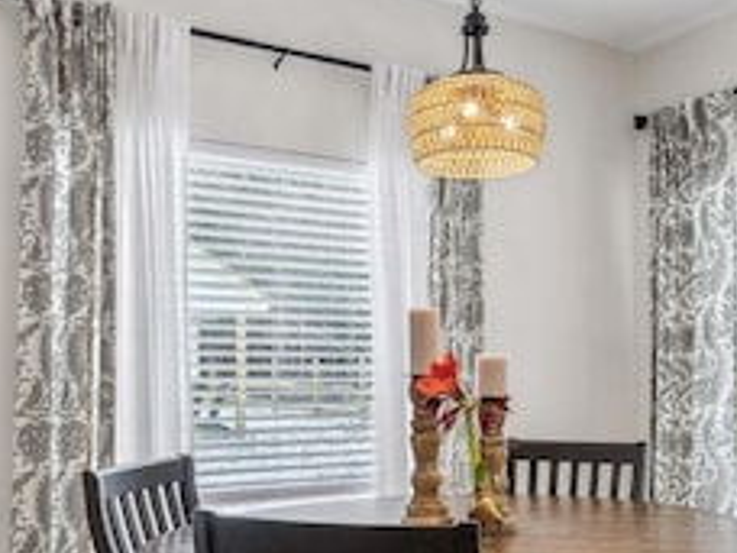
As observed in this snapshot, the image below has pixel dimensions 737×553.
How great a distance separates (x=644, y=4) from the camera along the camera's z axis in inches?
156

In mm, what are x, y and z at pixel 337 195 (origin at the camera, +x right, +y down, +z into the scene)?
(-97, -271, 3627)

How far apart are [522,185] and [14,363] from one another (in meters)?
2.06

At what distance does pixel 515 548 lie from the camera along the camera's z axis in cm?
193

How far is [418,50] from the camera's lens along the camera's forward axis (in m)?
3.83

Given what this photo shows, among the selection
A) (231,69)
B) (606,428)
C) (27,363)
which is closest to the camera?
(27,363)

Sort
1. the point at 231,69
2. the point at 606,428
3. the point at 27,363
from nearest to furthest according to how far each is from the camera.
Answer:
the point at 27,363 → the point at 231,69 → the point at 606,428

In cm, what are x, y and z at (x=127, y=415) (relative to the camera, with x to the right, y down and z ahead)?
(-73, 44, 307)

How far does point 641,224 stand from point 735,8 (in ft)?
3.02

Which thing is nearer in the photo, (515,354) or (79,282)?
(79,282)

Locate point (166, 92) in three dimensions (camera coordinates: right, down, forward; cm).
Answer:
(-61, -55, 325)

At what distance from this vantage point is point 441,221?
12.2 ft

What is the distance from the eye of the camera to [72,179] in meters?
3.04

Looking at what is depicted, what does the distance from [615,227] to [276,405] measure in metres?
1.74

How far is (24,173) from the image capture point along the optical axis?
302 cm

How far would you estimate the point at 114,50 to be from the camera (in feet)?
10.4

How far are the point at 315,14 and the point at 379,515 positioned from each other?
6.48 feet

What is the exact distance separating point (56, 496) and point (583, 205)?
2424 mm

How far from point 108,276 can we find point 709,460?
2.31 metres

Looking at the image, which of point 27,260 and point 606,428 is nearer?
point 27,260

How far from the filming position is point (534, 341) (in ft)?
13.2

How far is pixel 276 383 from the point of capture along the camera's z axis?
135 inches

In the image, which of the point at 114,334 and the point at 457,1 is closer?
the point at 114,334
